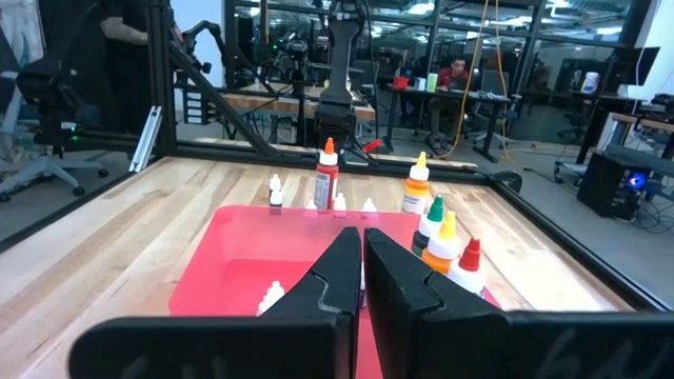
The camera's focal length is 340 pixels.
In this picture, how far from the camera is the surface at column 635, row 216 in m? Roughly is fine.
3.0
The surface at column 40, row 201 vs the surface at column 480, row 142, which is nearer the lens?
surface at column 40, row 201
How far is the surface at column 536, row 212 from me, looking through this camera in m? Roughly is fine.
0.6
